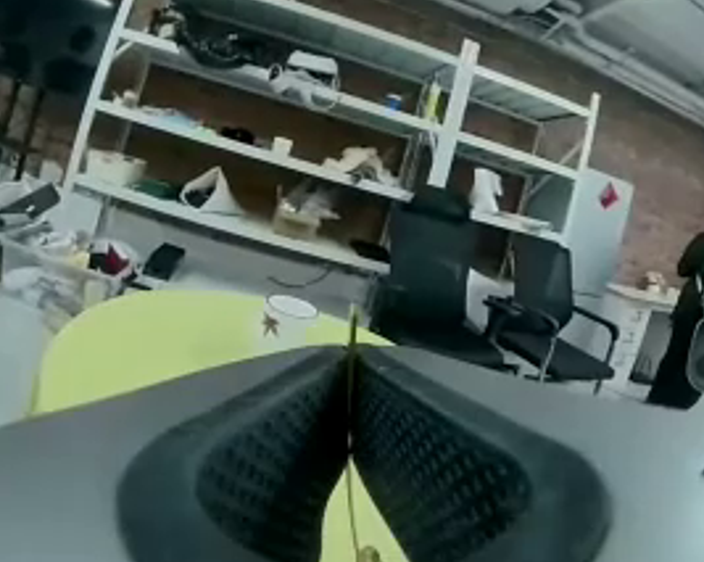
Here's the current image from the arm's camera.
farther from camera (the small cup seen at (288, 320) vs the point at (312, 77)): point at (312, 77)
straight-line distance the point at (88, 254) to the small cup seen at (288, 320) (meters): 1.88
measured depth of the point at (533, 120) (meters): 3.24
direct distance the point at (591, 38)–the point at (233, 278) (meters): 3.58
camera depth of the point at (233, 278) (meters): 2.89
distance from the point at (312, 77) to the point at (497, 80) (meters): 1.29
